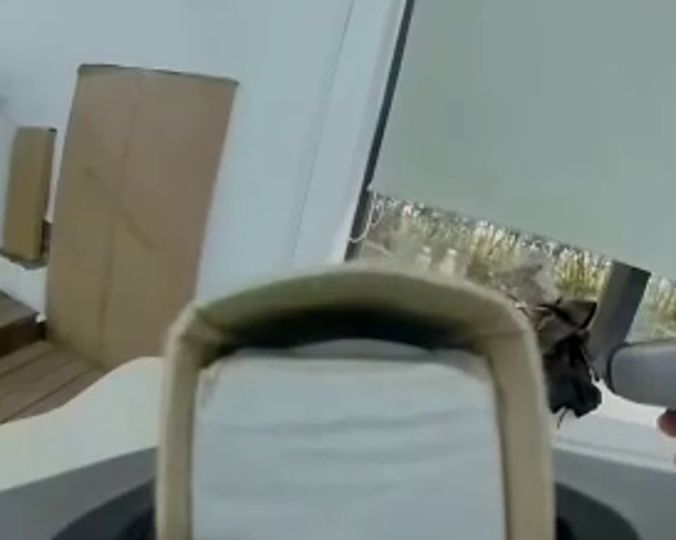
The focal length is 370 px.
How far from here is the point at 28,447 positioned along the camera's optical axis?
41.8 cm

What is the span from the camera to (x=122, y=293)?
108.0cm

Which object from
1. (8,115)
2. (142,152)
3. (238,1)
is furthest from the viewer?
(8,115)

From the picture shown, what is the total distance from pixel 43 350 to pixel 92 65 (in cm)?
95.6

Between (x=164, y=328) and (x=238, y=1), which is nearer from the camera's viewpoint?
(x=238, y=1)

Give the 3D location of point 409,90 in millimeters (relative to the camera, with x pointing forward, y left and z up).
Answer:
(1009, -210, 525)

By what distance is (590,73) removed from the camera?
0.88m

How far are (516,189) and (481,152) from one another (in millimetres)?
147

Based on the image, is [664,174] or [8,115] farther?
[8,115]

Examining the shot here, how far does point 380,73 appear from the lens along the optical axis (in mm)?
899

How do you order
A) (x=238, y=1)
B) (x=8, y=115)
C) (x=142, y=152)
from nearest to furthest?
(x=238, y=1), (x=142, y=152), (x=8, y=115)

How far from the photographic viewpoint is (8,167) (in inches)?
42.92

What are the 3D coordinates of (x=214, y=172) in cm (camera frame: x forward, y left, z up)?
(96.2, 33.6, 26.4)

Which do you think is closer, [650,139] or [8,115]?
[650,139]

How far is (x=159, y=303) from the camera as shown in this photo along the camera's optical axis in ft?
3.49

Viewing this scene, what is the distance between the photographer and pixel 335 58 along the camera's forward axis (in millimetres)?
844

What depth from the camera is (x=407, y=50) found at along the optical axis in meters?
0.99

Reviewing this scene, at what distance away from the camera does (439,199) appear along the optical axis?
1.05 m

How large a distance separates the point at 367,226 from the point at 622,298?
86.8 cm

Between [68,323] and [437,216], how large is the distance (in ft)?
4.33

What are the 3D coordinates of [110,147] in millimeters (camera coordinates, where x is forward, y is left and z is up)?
(1012, 703, 373)

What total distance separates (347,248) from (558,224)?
25.32 inches

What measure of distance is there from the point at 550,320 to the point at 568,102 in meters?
0.63
